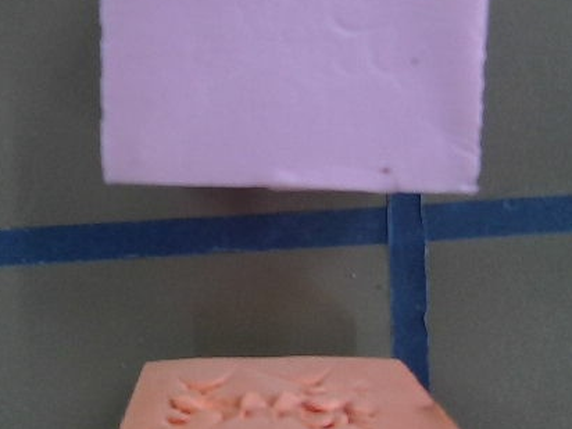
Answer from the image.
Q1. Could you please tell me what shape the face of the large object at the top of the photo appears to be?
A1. Roughly rectangular

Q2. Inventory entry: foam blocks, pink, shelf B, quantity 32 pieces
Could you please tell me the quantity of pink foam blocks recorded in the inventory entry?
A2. 32 pieces

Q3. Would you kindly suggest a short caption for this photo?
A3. Pink block on a taped grey surface

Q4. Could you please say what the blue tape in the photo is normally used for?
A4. Masking or marking out areas

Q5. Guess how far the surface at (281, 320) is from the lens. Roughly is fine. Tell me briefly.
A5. Roughly 17cm.

